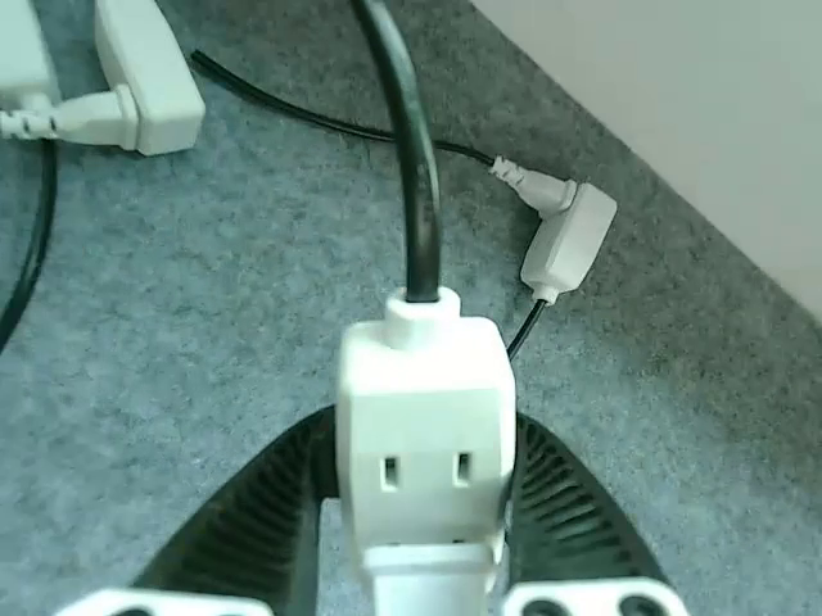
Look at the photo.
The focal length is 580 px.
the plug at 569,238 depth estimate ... 0.25 metres
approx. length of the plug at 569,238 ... 0.06 metres
